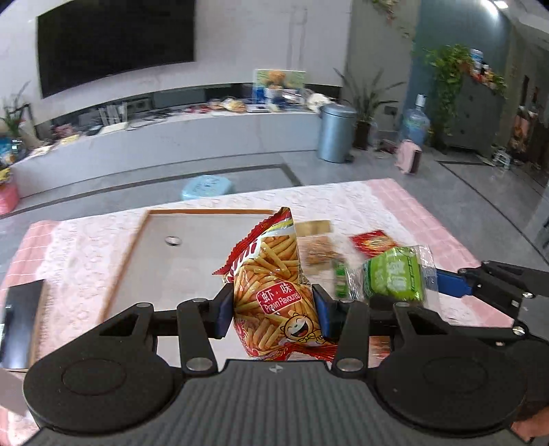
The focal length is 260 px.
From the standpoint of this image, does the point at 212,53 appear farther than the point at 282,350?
Yes

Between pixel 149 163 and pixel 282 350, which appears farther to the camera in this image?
pixel 149 163

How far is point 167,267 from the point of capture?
1.422 ft

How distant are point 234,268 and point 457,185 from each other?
223.3 cm

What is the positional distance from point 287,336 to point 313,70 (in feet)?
6.780

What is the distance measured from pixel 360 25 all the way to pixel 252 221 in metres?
2.114

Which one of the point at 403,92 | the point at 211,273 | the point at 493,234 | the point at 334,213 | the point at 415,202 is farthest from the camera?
the point at 403,92

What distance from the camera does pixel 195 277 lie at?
0.426 meters

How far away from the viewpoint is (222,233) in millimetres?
420

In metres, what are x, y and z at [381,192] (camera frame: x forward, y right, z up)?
(0.694, 0.306, 0.108)

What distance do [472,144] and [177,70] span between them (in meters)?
3.173

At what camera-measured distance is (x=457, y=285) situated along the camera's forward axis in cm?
15.6

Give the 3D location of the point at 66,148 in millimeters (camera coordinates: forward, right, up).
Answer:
(1246, -1423, 554)

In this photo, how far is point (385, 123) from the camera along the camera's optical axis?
219.9 centimetres

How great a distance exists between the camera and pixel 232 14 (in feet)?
4.130

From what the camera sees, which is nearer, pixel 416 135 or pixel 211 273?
pixel 211 273

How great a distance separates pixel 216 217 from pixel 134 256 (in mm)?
143

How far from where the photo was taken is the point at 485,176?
2.008 m

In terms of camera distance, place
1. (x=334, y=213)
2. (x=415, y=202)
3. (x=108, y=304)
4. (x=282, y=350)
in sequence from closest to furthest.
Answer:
(x=282, y=350)
(x=108, y=304)
(x=334, y=213)
(x=415, y=202)

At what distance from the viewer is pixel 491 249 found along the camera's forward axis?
1137 mm

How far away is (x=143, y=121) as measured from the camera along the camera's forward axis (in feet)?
4.783

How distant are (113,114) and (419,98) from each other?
261.2 centimetres

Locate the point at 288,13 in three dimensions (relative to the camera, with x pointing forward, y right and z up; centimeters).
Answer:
(135.0, 9.1, 154.5)
